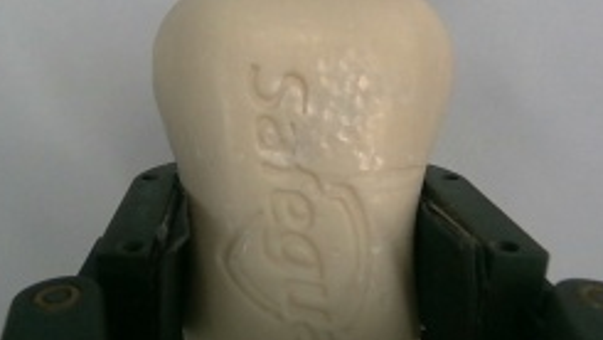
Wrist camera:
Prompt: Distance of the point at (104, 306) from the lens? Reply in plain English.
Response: I'd say 6.3cm.

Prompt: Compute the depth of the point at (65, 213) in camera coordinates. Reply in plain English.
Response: Depth: 15.9cm.

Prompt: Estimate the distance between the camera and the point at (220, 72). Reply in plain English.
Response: Approximately 7.0cm.

